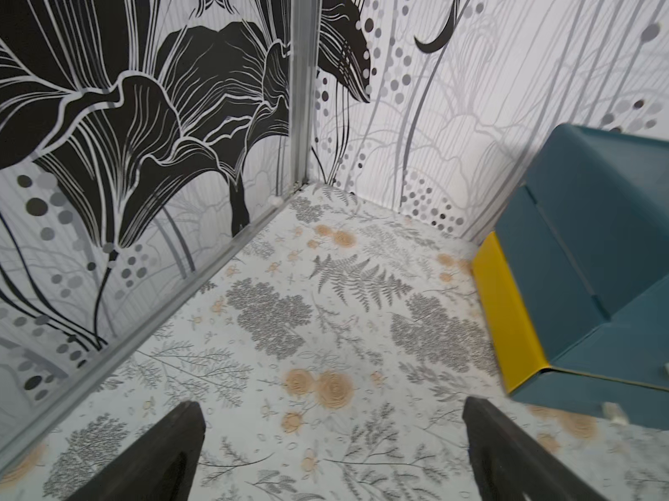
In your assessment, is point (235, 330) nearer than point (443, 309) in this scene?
Yes

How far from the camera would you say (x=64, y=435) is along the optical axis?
25.7cm

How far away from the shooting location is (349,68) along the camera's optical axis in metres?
0.459

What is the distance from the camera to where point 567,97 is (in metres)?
0.372

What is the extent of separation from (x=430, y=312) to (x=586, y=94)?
0.328 metres

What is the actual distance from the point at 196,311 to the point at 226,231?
0.515 ft

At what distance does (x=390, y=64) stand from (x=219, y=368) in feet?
1.518

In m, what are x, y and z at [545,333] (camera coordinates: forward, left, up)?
(0.284, -0.209, -0.077)

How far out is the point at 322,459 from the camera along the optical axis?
0.884 feet

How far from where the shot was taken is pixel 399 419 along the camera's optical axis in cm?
30.3

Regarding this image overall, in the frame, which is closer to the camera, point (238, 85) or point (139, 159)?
point (139, 159)

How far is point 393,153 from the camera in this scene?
51.1cm

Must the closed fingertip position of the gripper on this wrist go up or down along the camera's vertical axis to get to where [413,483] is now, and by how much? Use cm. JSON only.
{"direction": "down", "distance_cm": 15.6}

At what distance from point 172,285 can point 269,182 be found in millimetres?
248

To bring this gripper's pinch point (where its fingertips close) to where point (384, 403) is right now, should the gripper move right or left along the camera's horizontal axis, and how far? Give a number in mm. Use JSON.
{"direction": "right", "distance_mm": 58}

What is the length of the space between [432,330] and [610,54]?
375mm

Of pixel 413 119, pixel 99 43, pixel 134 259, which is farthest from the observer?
pixel 413 119

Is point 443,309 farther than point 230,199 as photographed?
No

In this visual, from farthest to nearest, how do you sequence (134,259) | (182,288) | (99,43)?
(182,288)
(134,259)
(99,43)

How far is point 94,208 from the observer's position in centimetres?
28.2

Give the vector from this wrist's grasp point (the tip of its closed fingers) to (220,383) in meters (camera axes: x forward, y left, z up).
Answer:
(0.210, 0.123, -0.087)

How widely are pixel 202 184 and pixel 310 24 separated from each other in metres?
0.292

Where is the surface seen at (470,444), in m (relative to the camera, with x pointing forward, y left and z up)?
(0.092, -0.044, -0.059)

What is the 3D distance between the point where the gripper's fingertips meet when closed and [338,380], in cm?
24.5

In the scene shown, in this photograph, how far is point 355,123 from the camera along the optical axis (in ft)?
1.660

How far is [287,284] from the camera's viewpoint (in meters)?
0.408

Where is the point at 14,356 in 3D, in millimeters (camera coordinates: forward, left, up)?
(266, 314, -97)
